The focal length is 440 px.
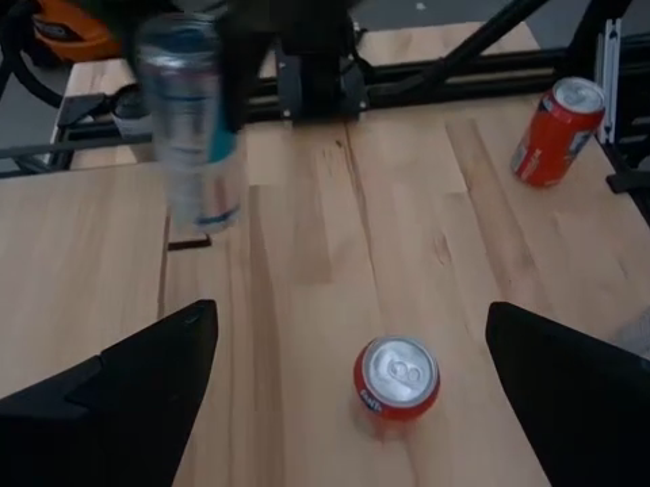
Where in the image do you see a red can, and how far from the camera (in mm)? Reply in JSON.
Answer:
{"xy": [396, 379], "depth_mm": 319}

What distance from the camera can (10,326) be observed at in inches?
12.63

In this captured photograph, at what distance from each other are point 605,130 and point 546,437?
64.7 centimetres

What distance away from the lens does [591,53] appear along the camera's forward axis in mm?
602

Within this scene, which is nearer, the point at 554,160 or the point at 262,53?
the point at 262,53

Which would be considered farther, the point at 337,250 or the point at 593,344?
the point at 337,250

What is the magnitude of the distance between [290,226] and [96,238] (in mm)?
233

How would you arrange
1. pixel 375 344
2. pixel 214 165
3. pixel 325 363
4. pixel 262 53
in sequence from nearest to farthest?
pixel 262 53 → pixel 214 165 → pixel 375 344 → pixel 325 363

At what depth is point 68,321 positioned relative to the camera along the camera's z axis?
12.68 inches

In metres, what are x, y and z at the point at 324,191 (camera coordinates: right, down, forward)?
(-0.001, -0.067, 0.567)

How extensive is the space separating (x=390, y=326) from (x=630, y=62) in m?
0.57

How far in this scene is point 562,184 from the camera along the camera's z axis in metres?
0.56

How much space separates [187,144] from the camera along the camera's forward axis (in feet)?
0.86

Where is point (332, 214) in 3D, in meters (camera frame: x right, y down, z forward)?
(0.009, -0.036, 0.548)

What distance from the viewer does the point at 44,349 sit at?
1.018ft

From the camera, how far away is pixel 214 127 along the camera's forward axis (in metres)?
0.26

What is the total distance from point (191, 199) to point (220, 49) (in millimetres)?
108

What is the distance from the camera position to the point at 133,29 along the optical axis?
0.762ft
